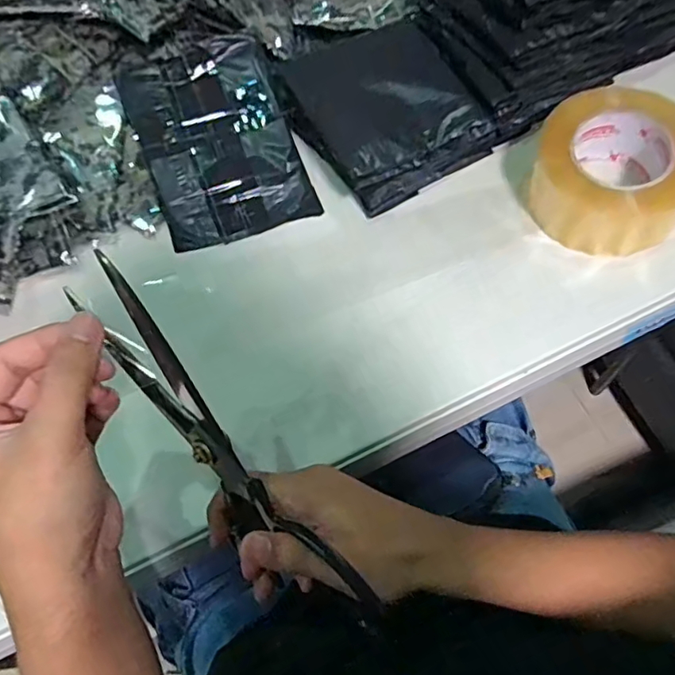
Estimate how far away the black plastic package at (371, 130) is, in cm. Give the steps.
Endpoints: (332, 41), (417, 194)
Actual span ≈ 15.4 cm
Span in pixels = √((417 − 332)² + (194 − 41)²) = 175 px
Focal length ≈ 570 px
Distance = focal length × actual span / span in pixels = 570 × 15.4 / 175 = 50.2 cm
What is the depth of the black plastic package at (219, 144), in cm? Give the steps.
Endpoints: (186, 50), (254, 236)
Actual span ≈ 17.4 cm
Span in pixels = √((254 − 186)² + (236 − 50)²) = 198 px
Distance = focal length × actual span / span in pixels = 570 × 17.4 / 198 = 50.1 cm
